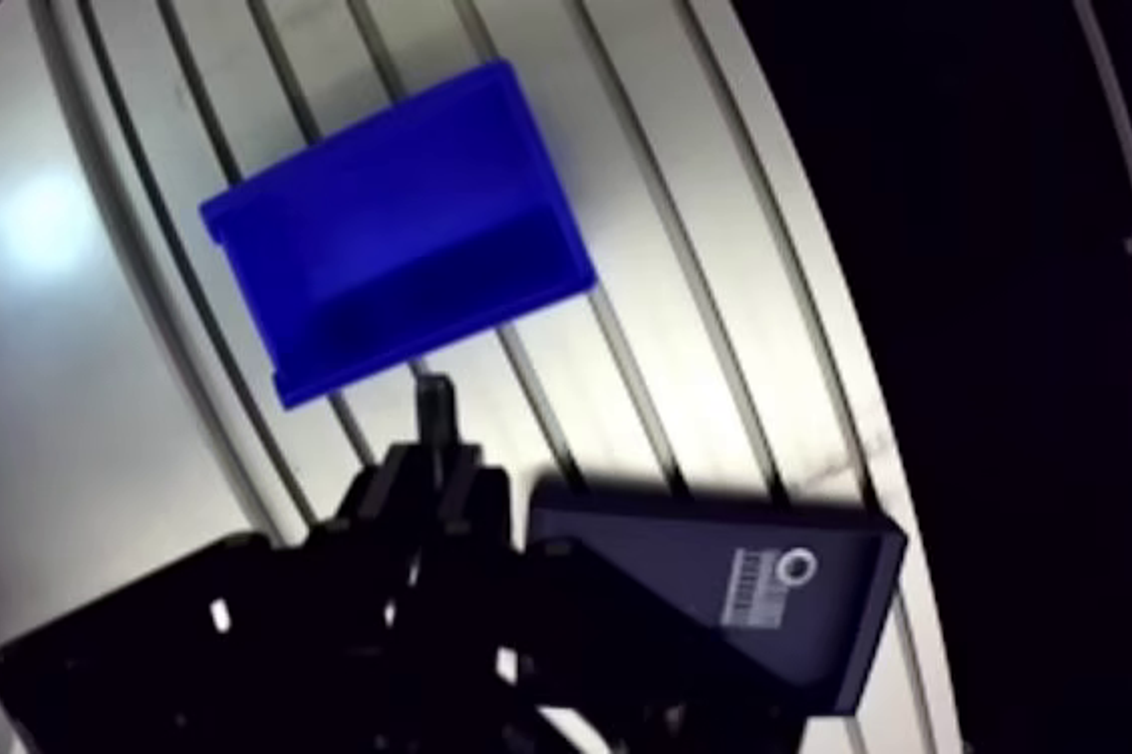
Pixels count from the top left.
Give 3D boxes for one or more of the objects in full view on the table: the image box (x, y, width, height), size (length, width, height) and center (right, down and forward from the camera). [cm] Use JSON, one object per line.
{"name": "blue plastic bin", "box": [201, 62, 393, 345], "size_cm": [16.3, 10.3, 7.3], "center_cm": [-8.2, -6.3, 34.5]}

